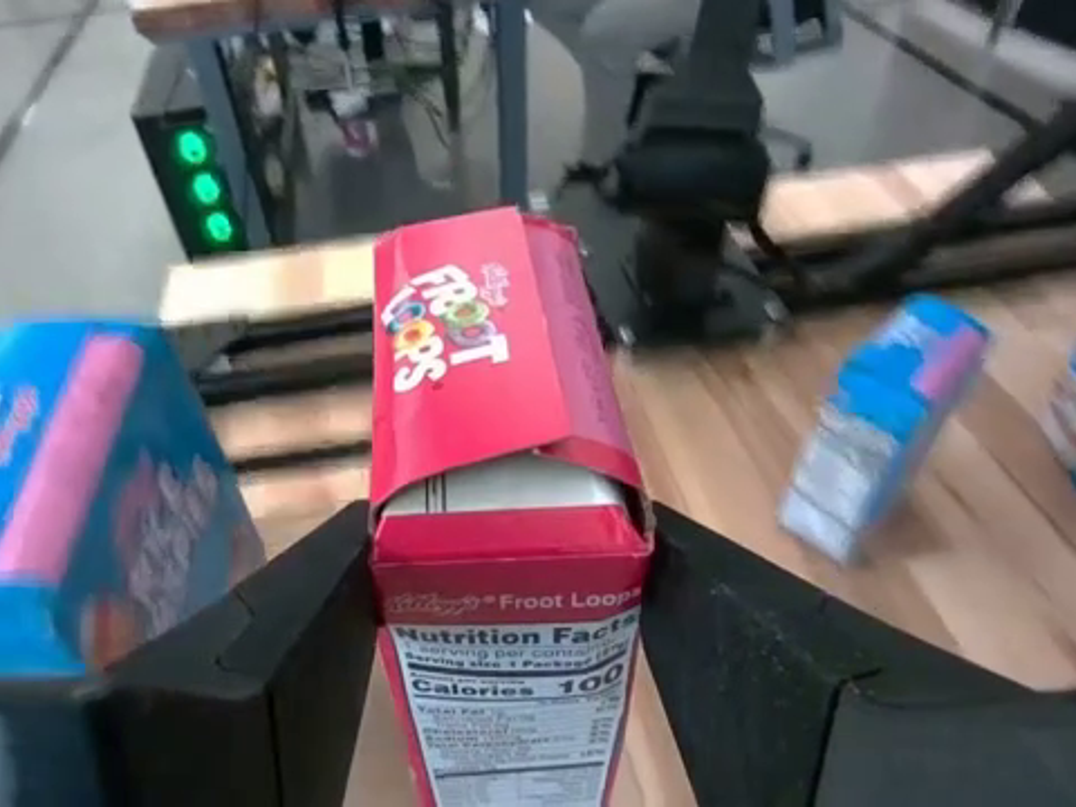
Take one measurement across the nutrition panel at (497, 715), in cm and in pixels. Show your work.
True size ≈ 3.5 cm
Edges: (412, 721), (625, 707)
Size in pixels = √((625 - 412)² + (721 - 707)²) = 213 px
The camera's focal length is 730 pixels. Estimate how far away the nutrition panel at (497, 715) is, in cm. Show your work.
Distance = focal length · true size / size in pixels = 730 · 3.5 / 213 = 12.0 cm
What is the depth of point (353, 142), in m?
2.059
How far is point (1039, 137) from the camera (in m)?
0.475
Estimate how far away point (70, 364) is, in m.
0.139
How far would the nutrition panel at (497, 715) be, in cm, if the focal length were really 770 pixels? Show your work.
Distance = focal length · true size / size in pixels = 770 · 3.5 / 213 = 12.7 cm
